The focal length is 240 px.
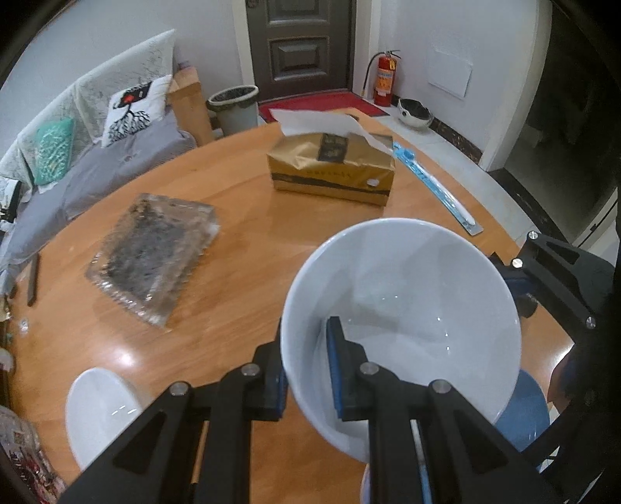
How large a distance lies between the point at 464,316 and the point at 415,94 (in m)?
1.942

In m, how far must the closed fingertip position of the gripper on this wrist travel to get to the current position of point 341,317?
0.022

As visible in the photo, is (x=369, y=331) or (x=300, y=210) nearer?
(x=369, y=331)

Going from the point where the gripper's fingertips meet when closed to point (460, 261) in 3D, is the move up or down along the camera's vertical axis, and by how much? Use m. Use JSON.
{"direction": "up", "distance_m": 0.036}

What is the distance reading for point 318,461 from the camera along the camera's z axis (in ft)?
0.512

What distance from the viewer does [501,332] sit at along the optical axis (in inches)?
3.73

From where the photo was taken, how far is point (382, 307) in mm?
147

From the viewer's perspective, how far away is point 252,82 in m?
1.243

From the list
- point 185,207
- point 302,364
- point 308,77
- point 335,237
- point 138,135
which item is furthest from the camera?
point 308,77

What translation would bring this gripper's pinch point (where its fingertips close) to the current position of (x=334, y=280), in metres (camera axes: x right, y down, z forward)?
(0.014, -0.025, -0.005)

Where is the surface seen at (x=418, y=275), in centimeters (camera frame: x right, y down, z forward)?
(6.8, 0.8, 13.7)

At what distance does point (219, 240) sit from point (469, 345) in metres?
0.282

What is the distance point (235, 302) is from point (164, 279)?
80 mm

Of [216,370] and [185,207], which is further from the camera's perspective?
[185,207]

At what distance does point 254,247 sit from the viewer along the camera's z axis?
278 mm

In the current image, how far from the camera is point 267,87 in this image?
1486 mm

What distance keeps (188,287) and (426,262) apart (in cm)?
24.4

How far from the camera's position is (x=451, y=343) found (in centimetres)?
12.5

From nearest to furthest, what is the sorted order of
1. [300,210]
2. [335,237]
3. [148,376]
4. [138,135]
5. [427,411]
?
[427,411]
[335,237]
[148,376]
[300,210]
[138,135]

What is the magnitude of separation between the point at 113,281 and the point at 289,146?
285 millimetres

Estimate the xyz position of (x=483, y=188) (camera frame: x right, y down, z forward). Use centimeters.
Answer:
(102.2, -43.6, 107.1)

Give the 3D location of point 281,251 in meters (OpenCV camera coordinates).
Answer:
(-0.032, -0.014, 0.274)

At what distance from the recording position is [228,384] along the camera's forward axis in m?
0.072

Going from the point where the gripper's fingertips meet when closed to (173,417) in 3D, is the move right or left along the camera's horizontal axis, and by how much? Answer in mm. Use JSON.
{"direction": "left", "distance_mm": 41}

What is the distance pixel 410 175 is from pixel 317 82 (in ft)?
6.203

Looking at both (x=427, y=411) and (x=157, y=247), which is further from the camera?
(x=157, y=247)

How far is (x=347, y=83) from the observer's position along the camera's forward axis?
1701 millimetres
